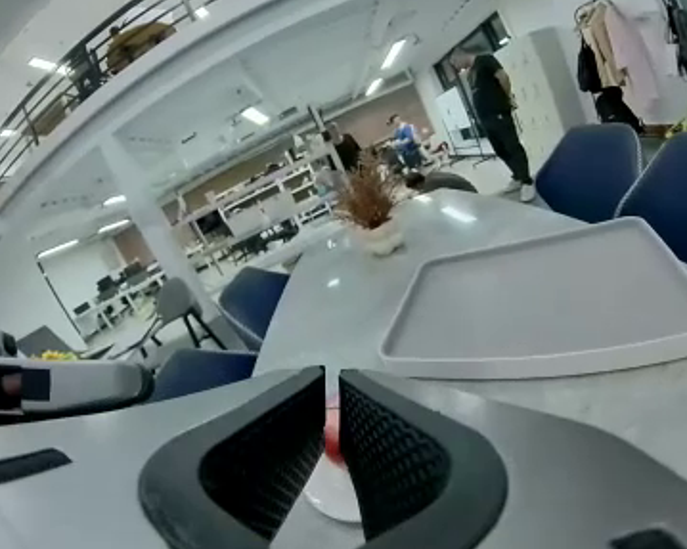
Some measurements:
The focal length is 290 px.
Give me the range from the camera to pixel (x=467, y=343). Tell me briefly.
About 0.36 meters.
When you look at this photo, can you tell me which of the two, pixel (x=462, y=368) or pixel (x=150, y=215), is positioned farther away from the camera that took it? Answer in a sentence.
That's pixel (x=150, y=215).
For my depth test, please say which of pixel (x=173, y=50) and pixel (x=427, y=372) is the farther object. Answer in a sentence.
I think pixel (x=173, y=50).
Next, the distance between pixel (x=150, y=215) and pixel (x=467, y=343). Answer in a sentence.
My estimate is 3.19 meters.
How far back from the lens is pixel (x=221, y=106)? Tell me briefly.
Looks like 3.66 meters.
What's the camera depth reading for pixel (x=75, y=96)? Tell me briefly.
Approximately 2.25 meters.
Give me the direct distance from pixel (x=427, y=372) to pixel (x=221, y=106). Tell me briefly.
About 4.66 meters.
